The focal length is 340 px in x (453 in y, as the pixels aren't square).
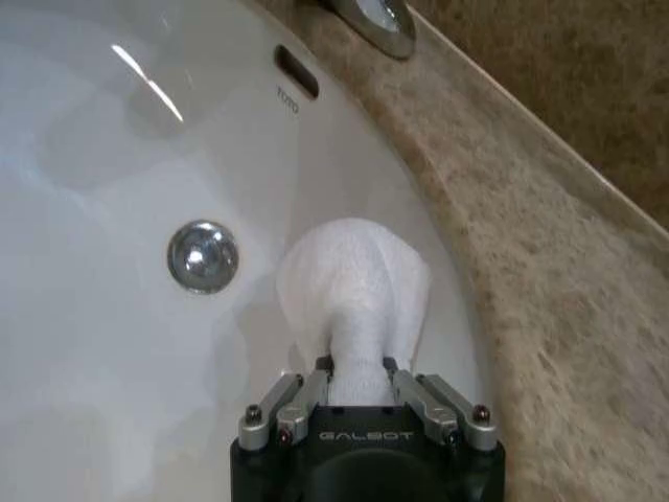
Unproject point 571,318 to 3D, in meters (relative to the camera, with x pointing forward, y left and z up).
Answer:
(0.194, -0.133, -0.027)

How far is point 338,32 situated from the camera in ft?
0.86

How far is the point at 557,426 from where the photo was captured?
0.523 ft

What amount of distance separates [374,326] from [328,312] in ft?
0.10

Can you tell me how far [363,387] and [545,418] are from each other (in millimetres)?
86

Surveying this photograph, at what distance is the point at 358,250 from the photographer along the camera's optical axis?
0.21 metres

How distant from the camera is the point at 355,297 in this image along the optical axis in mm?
204

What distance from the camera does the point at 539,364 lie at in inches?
6.80

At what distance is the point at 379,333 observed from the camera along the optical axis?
0.642ft

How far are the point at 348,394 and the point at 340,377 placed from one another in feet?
0.04

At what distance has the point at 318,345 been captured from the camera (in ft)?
0.69

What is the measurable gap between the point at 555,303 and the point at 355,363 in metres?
0.12

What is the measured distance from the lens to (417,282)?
0.730 ft

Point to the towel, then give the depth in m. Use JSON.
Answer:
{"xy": [355, 392], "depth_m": 0.169}

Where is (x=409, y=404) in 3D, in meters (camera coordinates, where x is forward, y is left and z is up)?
(0.145, -0.030, -0.048)
